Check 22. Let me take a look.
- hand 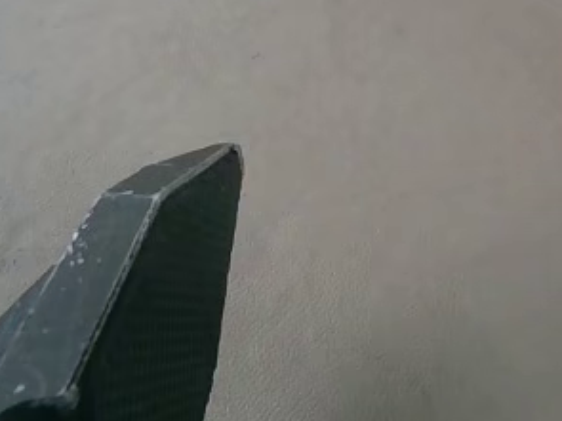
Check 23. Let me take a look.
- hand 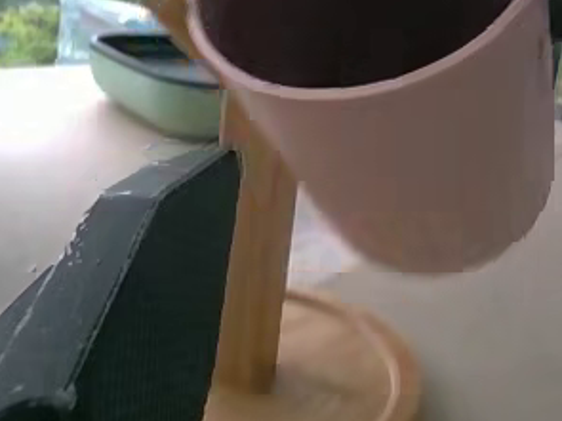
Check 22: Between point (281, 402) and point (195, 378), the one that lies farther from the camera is point (281, 402).
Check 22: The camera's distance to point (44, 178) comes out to 13.3cm.
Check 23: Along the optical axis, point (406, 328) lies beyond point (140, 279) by 26.4cm.
